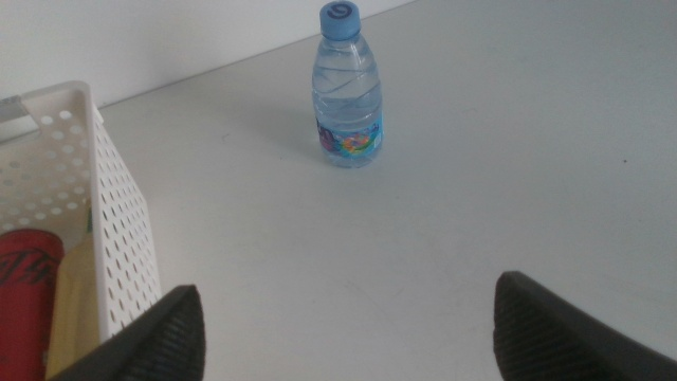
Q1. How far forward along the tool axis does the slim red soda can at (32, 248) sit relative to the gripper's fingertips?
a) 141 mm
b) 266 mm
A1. b) 266 mm

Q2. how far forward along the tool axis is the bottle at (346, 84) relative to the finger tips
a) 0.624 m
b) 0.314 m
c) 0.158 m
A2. b) 0.314 m

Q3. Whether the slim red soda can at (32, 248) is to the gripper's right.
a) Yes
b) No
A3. b) No

